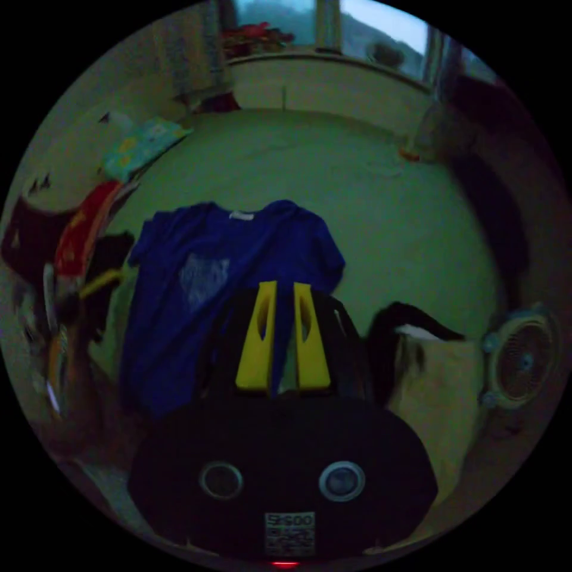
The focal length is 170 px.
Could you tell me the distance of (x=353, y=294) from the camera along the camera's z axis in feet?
1.813

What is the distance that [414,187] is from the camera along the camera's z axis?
0.783 m

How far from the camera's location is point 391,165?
0.867 metres

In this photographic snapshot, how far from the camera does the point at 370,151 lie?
0.922 meters
